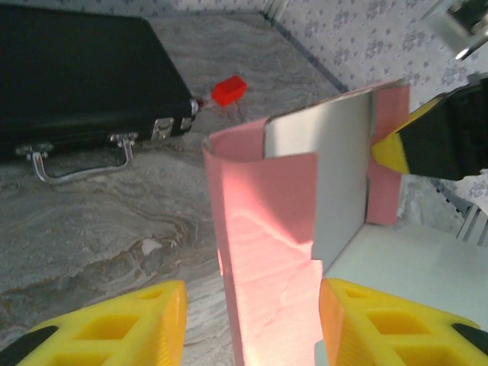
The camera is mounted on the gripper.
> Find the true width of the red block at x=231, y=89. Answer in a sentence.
Width-wise, the red block at x=231, y=89 comes in at 3.8 centimetres.
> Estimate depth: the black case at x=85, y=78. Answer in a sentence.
In camera coordinates, the black case at x=85, y=78 has a depth of 35.6 centimetres.
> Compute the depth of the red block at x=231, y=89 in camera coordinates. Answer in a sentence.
Seen from the camera, the red block at x=231, y=89 lies at a depth of 51.8 centimetres.
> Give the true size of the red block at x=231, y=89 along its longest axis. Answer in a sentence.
At its longest, the red block at x=231, y=89 measures roughly 6.6 centimetres.
